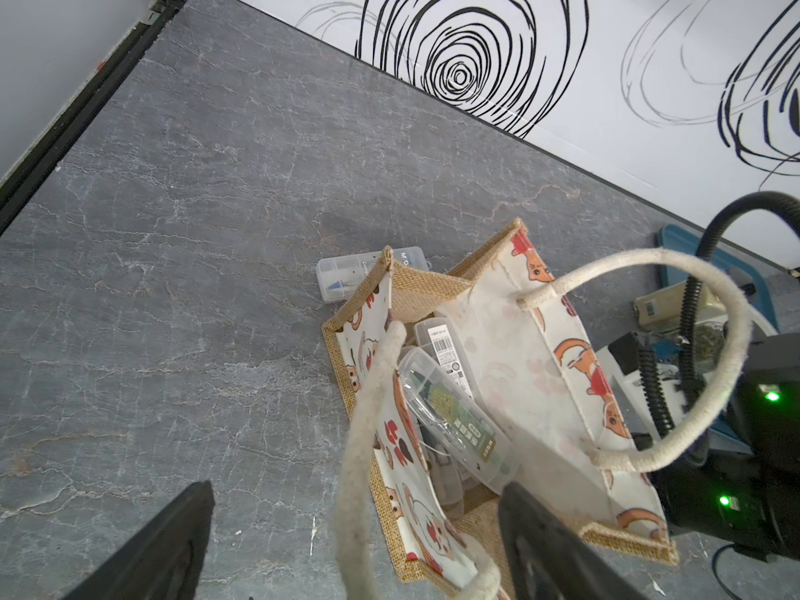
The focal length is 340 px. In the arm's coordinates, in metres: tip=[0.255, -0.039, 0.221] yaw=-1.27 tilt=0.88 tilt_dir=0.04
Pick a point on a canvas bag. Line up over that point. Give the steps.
Canvas bag: at (540, 380)
Going straight down, the gripper lands at: (283, 461)
Error right in the picture ~ 0.194 m
Error up in the picture ~ 0.057 m
Picture right, in the arm's axes = (cos(yaw), sin(yaw)) = (cos(-1.27), sin(-1.27)) = (0.296, -0.955)
Picture up, in the arm's axes = (-sin(yaw), cos(yaw)) = (0.955, 0.296)
Move = error right * picture right + error up * picture up = 0.194 * (0.296, -0.955) + 0.057 * (0.955, 0.296) = (0.112, -0.168) m
Goal = tip + move = (0.255, -0.039) + (0.112, -0.168) = (0.367, -0.207) m
Distance to move = sqrt(0.112**2 + (-0.168)**2) = 0.202 m
Lined up before moving (within 0.02 m)? 0.202 >= 0.02, so no
